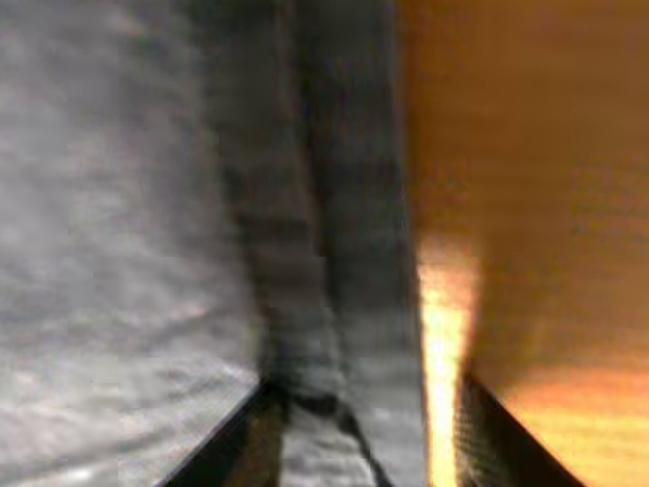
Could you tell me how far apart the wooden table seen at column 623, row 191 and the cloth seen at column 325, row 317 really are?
distance from the wooden table seen at column 623, row 191 to the cloth seen at column 325, row 317 is roughly 0.050 m

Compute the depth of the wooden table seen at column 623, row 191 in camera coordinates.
The wooden table seen at column 623, row 191 appears at a camera distance of 0.073 m.

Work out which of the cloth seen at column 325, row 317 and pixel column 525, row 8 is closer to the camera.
Of the cloth seen at column 325, row 317 and pixel column 525, row 8, the camera is closer to pixel column 525, row 8.

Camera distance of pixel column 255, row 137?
In this image, the depth of pixel column 255, row 137 is roughly 0.072 m.

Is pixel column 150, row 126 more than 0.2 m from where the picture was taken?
no

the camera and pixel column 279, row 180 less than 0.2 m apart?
yes

